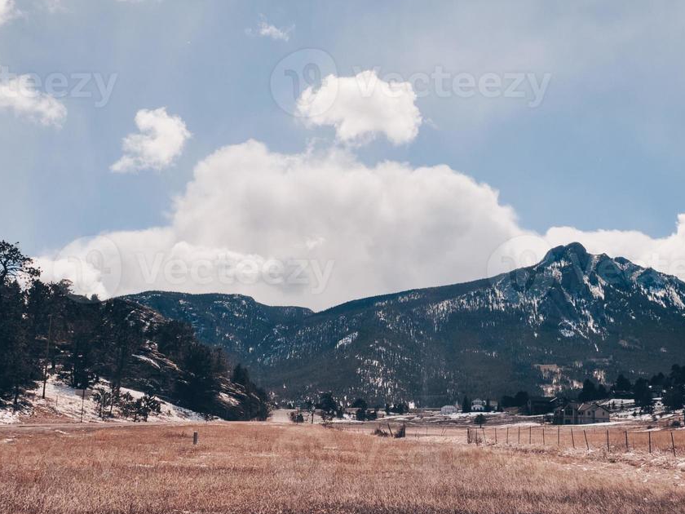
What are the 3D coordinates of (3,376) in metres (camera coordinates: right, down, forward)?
(-37.90, 13.68, 65.52)

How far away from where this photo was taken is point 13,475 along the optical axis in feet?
66.4

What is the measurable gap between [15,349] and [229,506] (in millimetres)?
60418

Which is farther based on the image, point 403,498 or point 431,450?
point 431,450

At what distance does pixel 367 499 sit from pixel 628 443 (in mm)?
43186

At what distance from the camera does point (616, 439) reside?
61.7 m

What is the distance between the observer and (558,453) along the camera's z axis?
45247mm

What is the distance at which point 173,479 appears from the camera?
21.2 m

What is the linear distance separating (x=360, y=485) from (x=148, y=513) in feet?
28.0

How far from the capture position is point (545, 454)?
146ft

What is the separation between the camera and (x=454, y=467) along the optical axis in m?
28.7

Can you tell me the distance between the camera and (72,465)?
2401 centimetres

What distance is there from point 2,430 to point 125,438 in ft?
35.2

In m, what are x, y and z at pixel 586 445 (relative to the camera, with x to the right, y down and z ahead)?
(22.90, 17.73, 52.17)

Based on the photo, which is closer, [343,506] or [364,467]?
[343,506]

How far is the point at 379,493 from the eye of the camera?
19193 millimetres

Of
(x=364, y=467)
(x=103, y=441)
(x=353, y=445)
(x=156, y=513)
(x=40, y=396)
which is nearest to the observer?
(x=156, y=513)

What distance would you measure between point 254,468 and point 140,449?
10.9 meters

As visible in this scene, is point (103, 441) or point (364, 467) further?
point (103, 441)

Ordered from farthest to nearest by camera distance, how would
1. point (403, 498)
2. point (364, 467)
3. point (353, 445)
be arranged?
point (353, 445) → point (364, 467) → point (403, 498)

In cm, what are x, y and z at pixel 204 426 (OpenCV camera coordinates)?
(-1715, 2139, 7154)

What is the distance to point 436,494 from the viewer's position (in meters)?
19.4

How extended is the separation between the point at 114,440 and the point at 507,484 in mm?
27946
